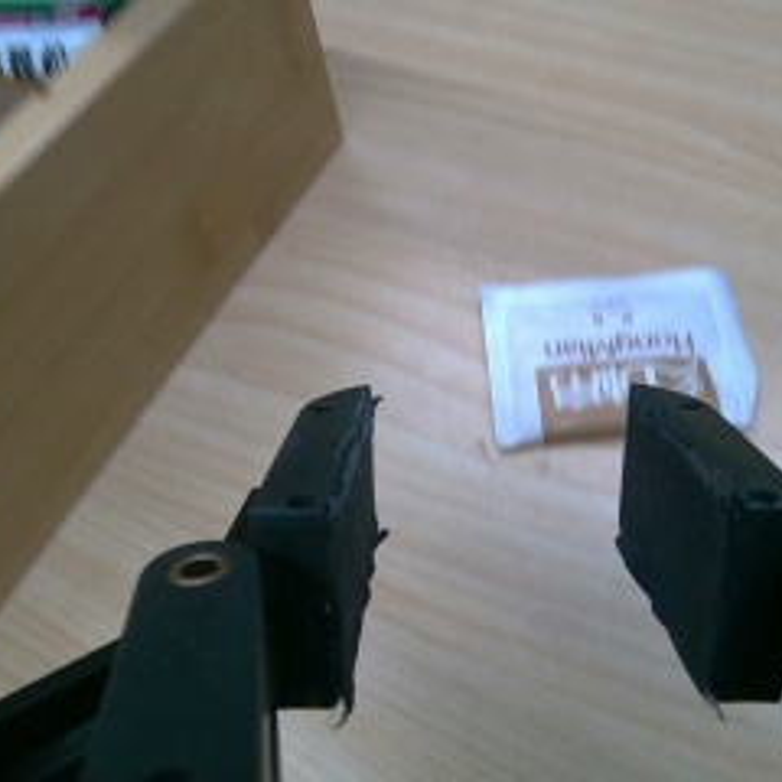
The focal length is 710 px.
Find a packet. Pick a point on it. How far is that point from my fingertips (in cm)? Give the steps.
Where the fingertips would meet: pixel (498, 432), depth ≈ 11.2 cm
Packet: pixel (617, 353), depth ≈ 18.3 cm
Ahead = object depth - fingertip depth = 18.3 - 11.2 = 7.1 cm
Right of the fingertips ≈ 3.7 cm
Down from the fingertips ≈ -1.6 cm
Distance = √(ahead² + right² + down²) = √(7.1² + 3.7² + (-1.6)²) = 8.2 cm
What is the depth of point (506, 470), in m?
0.177
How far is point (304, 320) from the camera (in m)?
0.204
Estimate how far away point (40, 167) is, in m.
0.138
